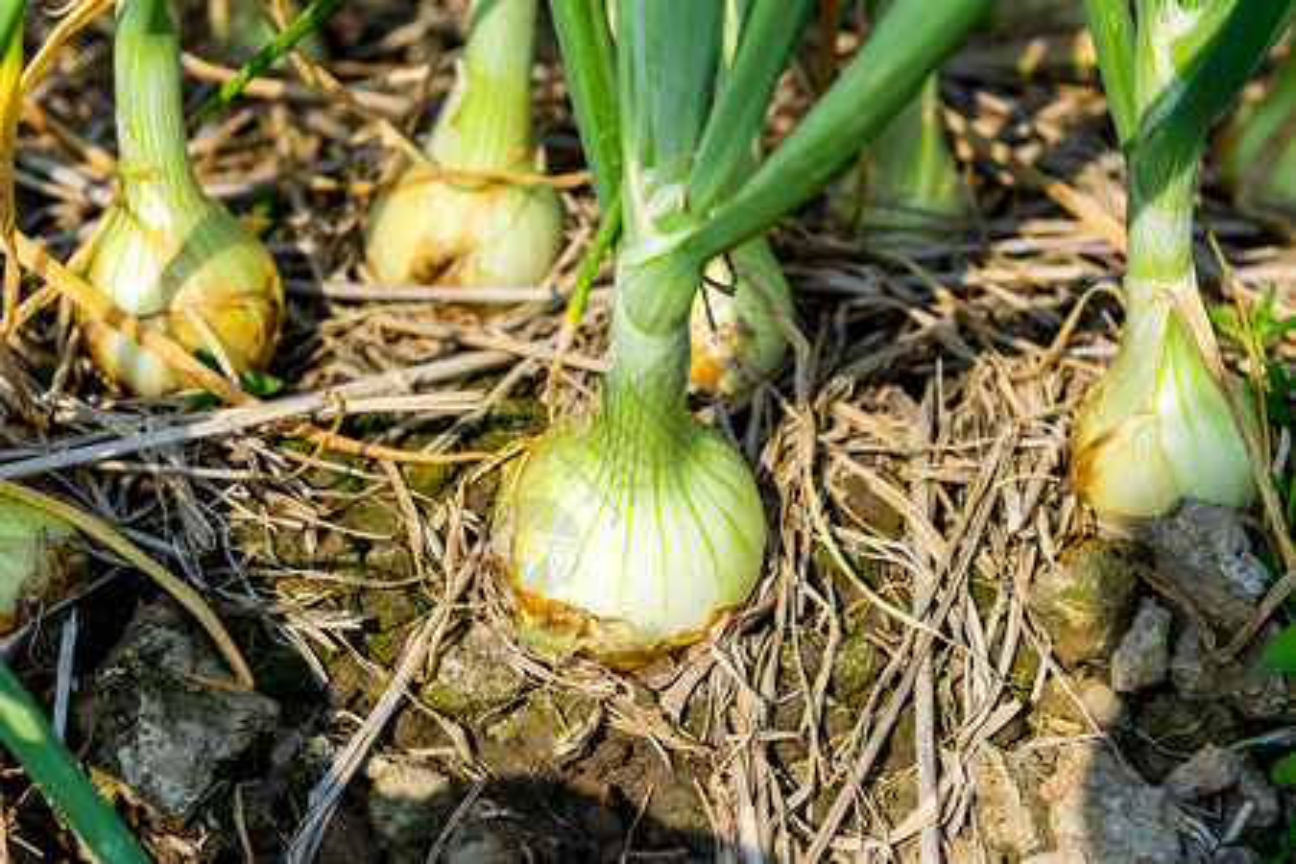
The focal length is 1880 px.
- the rock in soil at [168, 712] z distance from camera (centimeters): 50
- the spot at [914, 686] observed depth (centimeters): 53
- real distance the rock in soil at [168, 712] to the spot at [905, 473] (centimeters): 23
- direct distance the spot at [355, 257]–the spot at [361, 551] (centimeters): 14
- the spot at [355, 257] observed depth (centimeters): 66
- the spot at [905, 473] distance to camera (centimeters): 57
